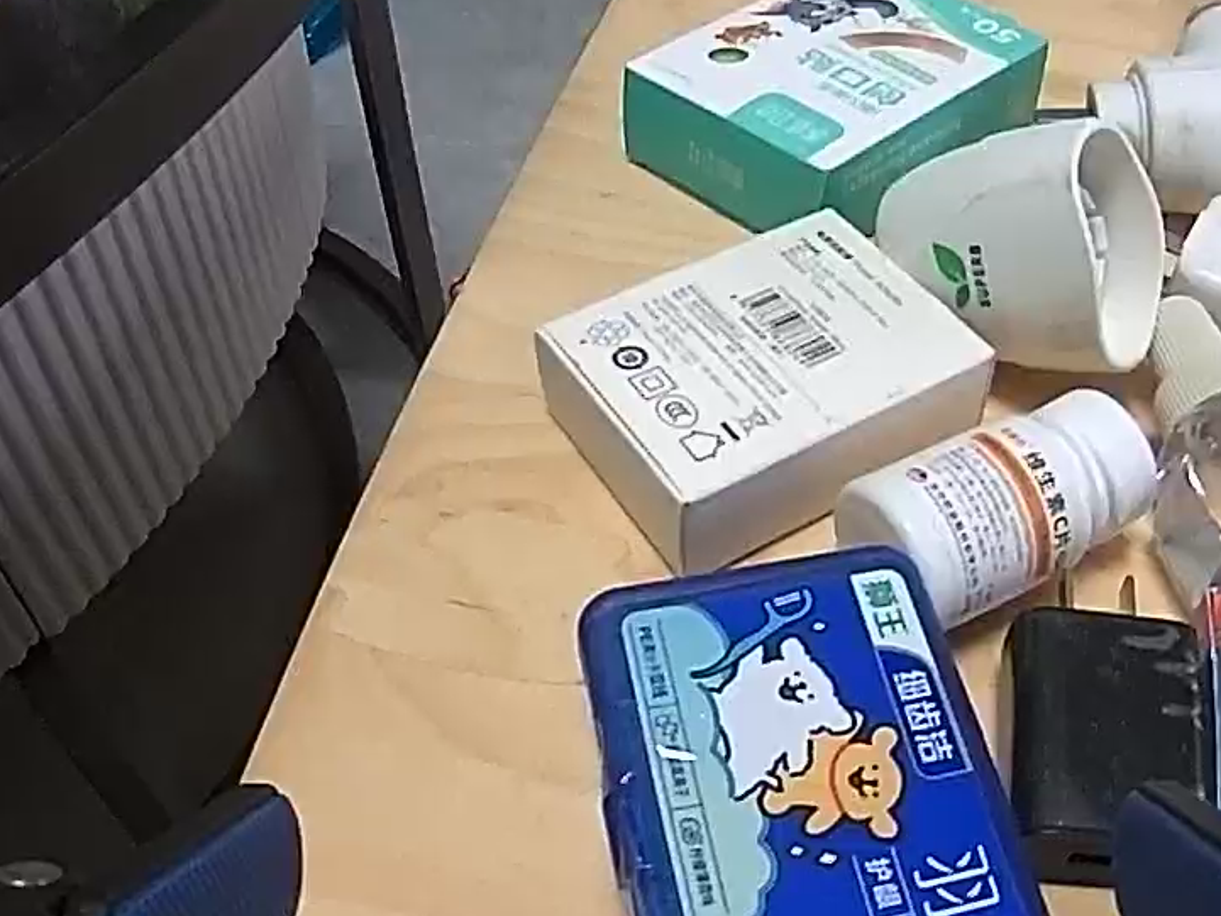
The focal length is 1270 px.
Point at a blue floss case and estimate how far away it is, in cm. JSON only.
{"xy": [820, 860], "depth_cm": 17.4}
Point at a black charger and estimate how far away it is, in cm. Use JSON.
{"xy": [1108, 742], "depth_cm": 20.3}
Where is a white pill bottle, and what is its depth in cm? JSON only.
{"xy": [998, 505], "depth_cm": 22.2}
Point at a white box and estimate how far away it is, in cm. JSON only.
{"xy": [761, 386], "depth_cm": 24.6}
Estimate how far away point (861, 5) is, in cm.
33.8
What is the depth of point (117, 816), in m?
0.521
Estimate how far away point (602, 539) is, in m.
0.255
